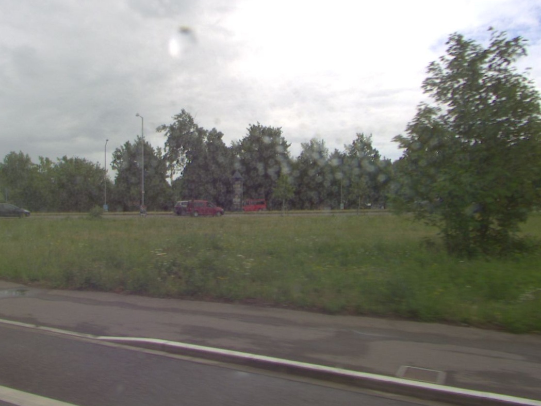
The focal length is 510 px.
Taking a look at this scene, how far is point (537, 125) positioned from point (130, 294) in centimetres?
905

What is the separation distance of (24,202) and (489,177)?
242 feet

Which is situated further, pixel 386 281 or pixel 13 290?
pixel 13 290

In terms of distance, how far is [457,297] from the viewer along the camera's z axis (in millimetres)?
7665

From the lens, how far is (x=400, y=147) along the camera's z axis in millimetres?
14169

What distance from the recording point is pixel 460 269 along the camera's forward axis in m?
10.7

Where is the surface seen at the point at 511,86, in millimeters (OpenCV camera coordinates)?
(5596, -2650, 13008)

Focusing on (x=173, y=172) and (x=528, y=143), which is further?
(x=173, y=172)

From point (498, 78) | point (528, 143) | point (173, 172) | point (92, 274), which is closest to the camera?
point (92, 274)

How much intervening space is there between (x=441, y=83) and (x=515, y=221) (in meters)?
3.60

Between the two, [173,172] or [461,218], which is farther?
[173,172]

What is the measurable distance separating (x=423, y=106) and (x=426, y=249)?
3824 millimetres

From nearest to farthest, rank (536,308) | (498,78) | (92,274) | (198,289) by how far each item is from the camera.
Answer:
(536,308) → (198,289) → (92,274) → (498,78)

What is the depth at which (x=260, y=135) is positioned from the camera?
80.1 m

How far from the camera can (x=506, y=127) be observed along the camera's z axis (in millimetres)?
12127

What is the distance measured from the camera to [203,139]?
50567mm

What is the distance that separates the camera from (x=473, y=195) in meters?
13.0

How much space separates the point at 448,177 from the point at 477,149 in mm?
1030

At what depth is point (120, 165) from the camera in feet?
238

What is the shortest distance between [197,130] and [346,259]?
4122cm

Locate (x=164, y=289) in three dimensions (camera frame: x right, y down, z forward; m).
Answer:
(-1.71, 1.34, 7.98)

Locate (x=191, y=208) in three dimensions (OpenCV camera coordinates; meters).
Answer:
(-8.83, 0.58, 55.41)

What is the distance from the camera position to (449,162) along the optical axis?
43.7ft
